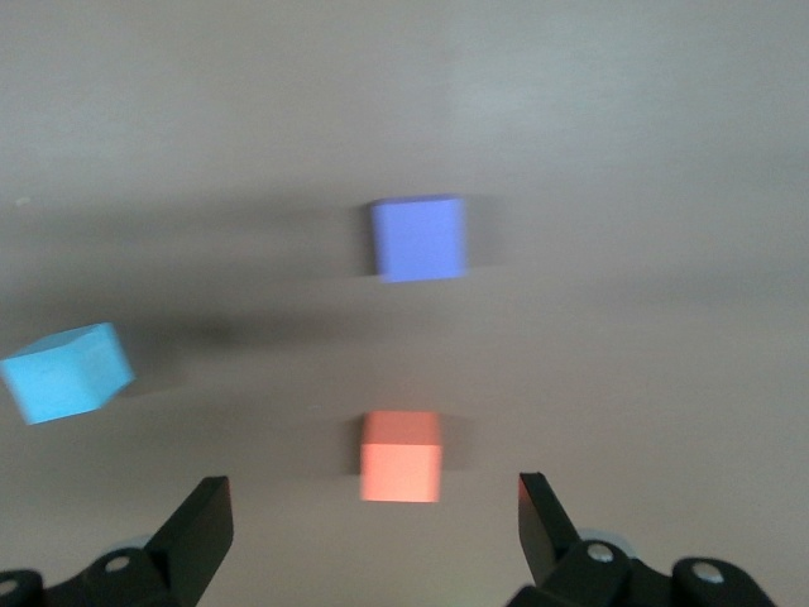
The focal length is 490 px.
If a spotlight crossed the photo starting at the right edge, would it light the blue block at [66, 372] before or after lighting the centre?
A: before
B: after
B
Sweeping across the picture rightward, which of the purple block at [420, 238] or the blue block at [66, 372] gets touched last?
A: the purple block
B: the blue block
A
